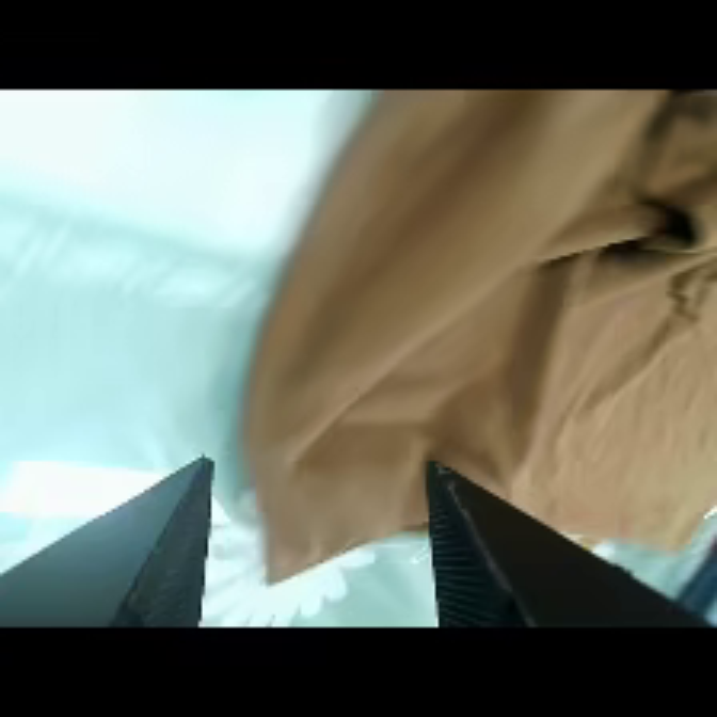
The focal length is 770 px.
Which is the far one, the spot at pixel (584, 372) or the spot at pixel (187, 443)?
The spot at pixel (584, 372) is farther.
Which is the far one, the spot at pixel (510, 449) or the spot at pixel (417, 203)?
The spot at pixel (510, 449) is farther.
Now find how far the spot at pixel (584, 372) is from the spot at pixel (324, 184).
I'd say 9.6 inches.
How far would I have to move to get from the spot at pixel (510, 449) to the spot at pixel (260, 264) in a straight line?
Around 8.7 inches.
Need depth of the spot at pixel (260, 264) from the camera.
Around 10.7 inches.
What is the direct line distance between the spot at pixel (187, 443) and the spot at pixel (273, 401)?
Somewhere around 1.5 inches.
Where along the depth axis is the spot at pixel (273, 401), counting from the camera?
It's roughly 12.1 inches from the lens.
